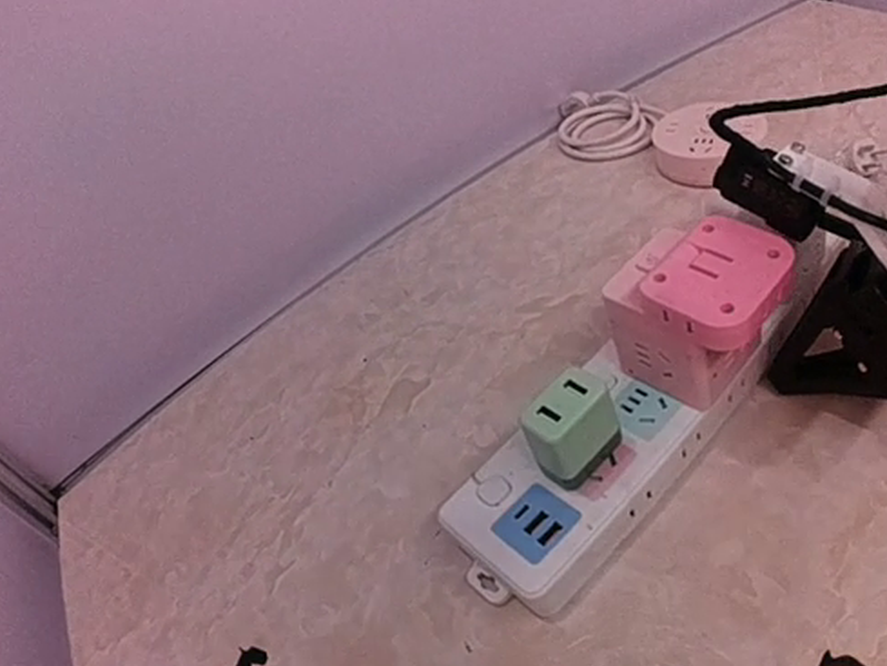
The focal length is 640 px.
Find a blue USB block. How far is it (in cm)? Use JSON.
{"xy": [536, 525], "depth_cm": 30.2}
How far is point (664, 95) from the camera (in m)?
0.621
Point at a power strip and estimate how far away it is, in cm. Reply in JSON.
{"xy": [568, 579], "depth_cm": 28.8}
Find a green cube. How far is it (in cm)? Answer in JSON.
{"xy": [568, 425], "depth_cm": 28.0}
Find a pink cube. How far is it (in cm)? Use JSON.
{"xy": [661, 349], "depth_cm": 29.9}
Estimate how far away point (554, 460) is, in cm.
29.0
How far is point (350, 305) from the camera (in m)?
0.525
